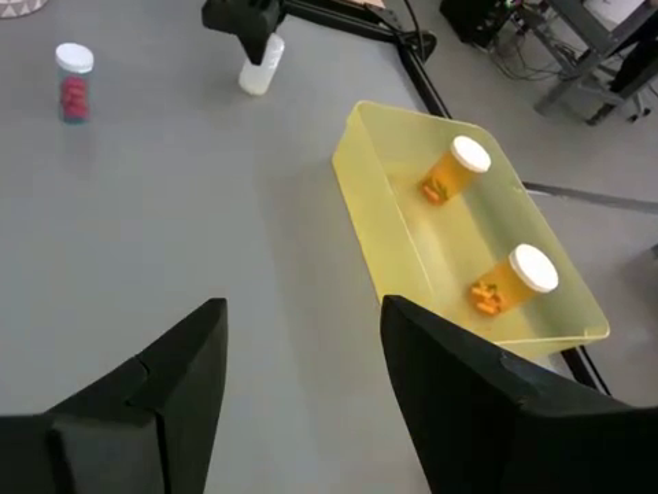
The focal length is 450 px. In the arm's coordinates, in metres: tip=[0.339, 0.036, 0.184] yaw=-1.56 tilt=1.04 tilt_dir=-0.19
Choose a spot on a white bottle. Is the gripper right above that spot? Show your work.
White bottle: pixel (254, 80)
Going straight down, the gripper lands at: (179, 468)
Offset right in the image: about 0.026 m
Offset up in the image: about 0.364 m
Image right, in the arm's axes = (cos(yaw), sin(yaw)) = (cos(-1.56), sin(-1.56)) = (0.011, -1.000)
Image up, in the arm's axes = (-sin(yaw), cos(yaw)) = (1.000, 0.011)
Move = offset right * image right + offset up * image up = 0.026 * (0.011, -1.000) + 0.364 * (1.000, 0.011) = (0.364, -0.022) m
Target = tip + move = (0.339, 0.036) + (0.364, -0.022) = (0.703, 0.014) m
Distance to move = sqrt(0.364^2 + (-0.022)^2) = 0.365 m
Lined up (within 0.02 m)? 0.365 >= 0.02, so no
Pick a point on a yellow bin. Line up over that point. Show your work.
Yellow bin: pixel (433, 246)
Going straight down, the gripper lands at: (179, 468)
Offset right in the image: about 0.231 m
Offset up in the image: about 0.223 m
Image right, in the arm's axes = (cos(yaw), sin(yaw)) = (cos(-1.56), sin(-1.56)) = (0.011, -1.000)
Image up, in the arm's axes = (-sin(yaw), cos(yaw)) = (1.000, 0.011)
Move = offset right * image right + offset up * image up = 0.231 * (0.011, -1.000) + 0.223 * (1.000, 0.011) = (0.226, -0.229) m
Target = tip + move = (0.339, 0.036) + (0.226, -0.229) = (0.565, -0.193) m
Distance to move = sqrt(0.226^2 + (-0.229)^2) = 0.322 m
Already lined up (within 0.02 m)? 0.322 >= 0.02, so no
